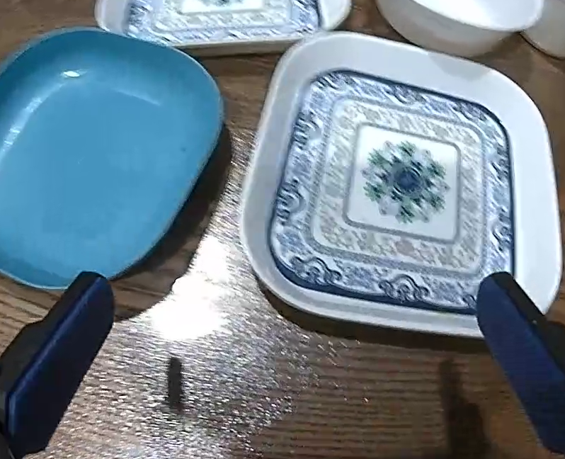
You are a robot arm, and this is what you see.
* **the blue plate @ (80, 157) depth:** 0.191 meters
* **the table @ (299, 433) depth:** 0.157 meters
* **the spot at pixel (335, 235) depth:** 0.186 meters
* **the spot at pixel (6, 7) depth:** 0.233 meters
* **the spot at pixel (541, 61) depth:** 0.243 meters
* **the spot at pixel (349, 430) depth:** 0.159 meters
